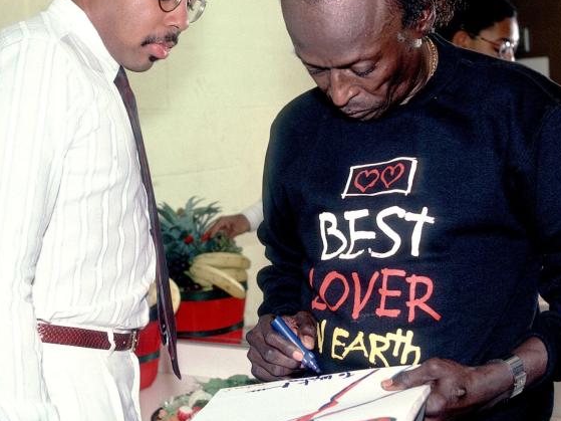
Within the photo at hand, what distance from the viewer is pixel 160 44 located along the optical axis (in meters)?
1.50

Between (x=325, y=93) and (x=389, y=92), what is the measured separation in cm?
10

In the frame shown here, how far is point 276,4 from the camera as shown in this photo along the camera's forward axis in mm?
2207

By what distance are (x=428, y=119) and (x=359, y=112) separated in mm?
83

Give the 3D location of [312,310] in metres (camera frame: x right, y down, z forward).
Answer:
(0.04, 0.13, 1.18)

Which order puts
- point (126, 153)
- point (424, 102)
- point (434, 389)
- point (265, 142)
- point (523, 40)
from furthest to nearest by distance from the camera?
point (265, 142), point (523, 40), point (126, 153), point (424, 102), point (434, 389)

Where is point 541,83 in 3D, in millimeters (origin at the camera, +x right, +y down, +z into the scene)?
(308, -149, 1088)

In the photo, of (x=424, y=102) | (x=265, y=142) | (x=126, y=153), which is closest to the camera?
(x=424, y=102)

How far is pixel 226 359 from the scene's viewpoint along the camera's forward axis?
2.27 meters

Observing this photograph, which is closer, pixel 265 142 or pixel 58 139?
pixel 58 139

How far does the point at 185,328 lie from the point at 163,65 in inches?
26.9

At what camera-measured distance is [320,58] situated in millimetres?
1056

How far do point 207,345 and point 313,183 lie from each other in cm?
121

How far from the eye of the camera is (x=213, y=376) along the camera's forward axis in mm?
2287

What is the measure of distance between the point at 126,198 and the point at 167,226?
2.93ft

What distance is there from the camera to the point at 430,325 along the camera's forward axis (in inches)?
41.9

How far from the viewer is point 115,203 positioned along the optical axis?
139 cm

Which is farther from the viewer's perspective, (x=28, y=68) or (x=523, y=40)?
(x=523, y=40)

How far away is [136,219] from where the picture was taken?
1.46 meters

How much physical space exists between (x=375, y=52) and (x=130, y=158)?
52 cm

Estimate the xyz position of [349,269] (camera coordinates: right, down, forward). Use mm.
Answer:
(83, 71, 1107)

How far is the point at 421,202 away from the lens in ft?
3.51

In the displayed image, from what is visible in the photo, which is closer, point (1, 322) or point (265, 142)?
point (1, 322)
